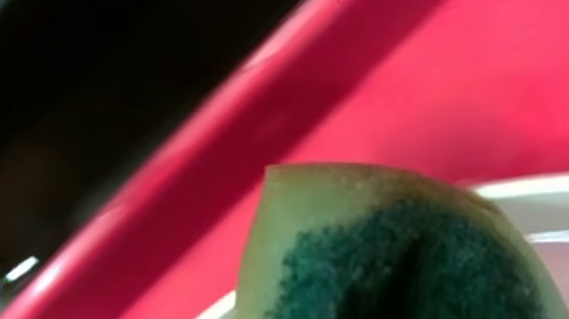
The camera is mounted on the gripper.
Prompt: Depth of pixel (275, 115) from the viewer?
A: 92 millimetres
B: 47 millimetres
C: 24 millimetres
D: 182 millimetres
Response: A

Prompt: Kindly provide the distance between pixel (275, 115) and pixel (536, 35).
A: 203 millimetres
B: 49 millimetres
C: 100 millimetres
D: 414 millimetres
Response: B

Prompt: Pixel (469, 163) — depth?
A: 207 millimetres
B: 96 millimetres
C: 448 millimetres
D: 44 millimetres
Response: B

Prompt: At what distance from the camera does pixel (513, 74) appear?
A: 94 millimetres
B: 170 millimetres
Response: A

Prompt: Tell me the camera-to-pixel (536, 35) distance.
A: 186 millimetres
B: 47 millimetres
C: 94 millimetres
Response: C

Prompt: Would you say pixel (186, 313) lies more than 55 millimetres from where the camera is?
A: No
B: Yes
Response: B

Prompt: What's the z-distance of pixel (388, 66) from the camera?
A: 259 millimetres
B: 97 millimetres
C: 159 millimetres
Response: B

